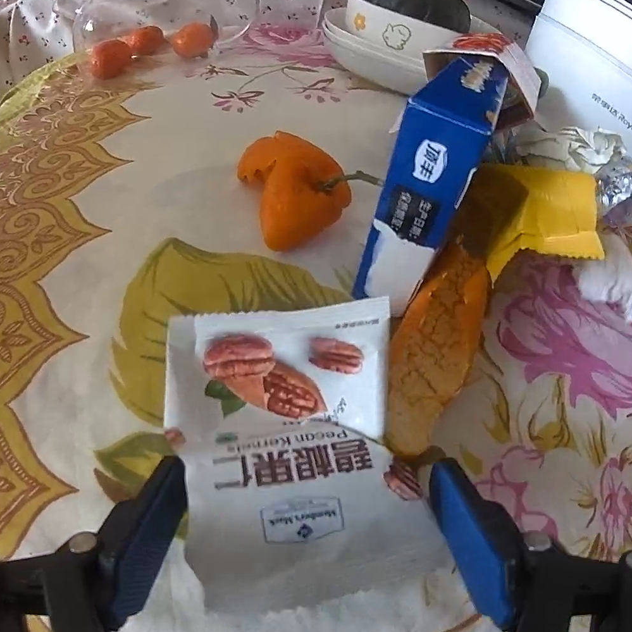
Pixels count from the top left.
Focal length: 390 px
Is the yellow wrapper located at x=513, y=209 lost if only the right half of the frame is kept?
A. no
B. yes
=> A. no
If a robot sorting these two by position mixed up its rule and ordered them left-to-right instead of right-to-left, which comes first, the white snack pouch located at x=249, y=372 or the yellow wrapper?
A. the white snack pouch
B. the yellow wrapper
=> A. the white snack pouch
On which side should I place a label so it stays clear of the blue carton located at x=450, y=118, right or left?
A. right
B. left
=> B. left
